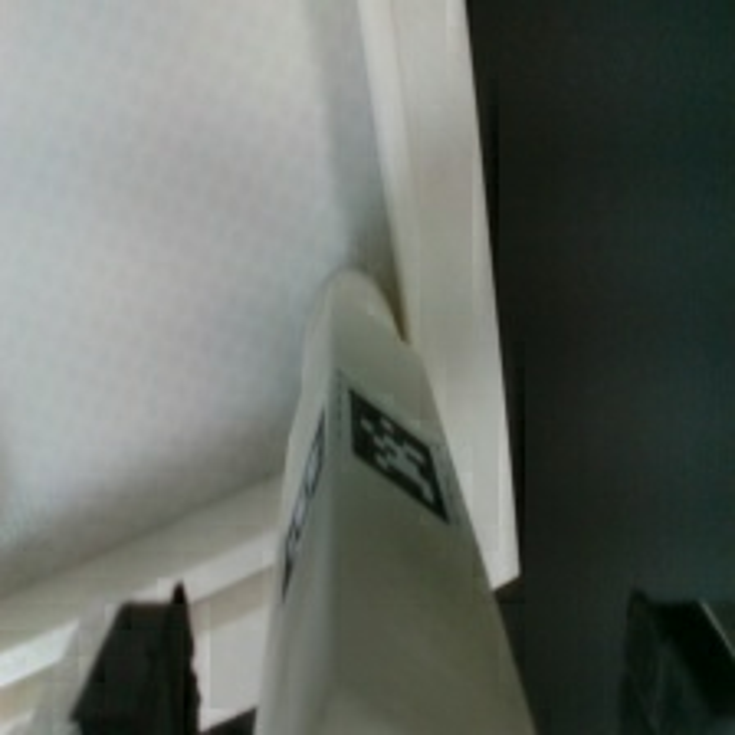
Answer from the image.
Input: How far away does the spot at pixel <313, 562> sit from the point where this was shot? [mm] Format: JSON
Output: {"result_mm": 78}
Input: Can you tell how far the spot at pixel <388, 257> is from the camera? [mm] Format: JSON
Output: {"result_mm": 182}
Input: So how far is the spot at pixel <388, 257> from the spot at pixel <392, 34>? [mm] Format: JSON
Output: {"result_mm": 49}
